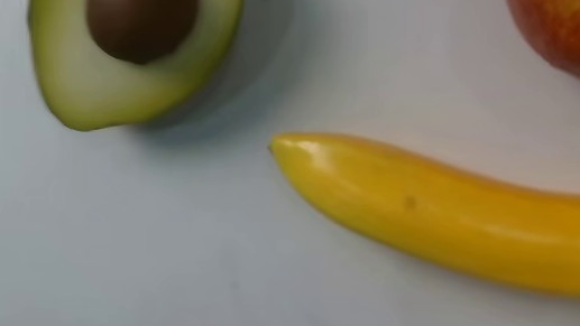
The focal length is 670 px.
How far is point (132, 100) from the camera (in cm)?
23.3
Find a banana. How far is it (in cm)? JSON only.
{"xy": [469, 216], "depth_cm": 21.9}
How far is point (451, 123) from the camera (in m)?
0.247
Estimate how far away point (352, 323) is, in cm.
26.4
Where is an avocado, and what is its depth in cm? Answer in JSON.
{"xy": [134, 26], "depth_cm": 21.3}
